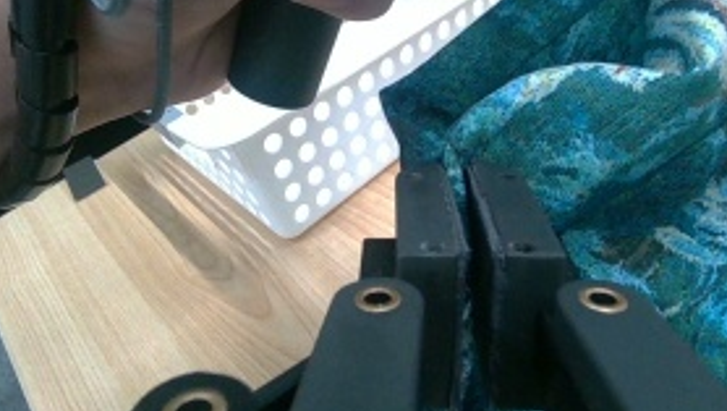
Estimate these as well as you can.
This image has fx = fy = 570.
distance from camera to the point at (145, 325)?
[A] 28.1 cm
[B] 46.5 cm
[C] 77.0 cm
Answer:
A
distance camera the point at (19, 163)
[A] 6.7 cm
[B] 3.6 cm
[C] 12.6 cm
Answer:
C
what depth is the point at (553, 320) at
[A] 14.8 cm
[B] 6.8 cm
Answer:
B
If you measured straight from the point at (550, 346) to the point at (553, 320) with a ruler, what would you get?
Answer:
0.4 cm
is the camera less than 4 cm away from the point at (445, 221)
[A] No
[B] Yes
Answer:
A
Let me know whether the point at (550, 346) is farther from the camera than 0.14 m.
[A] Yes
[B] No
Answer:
B
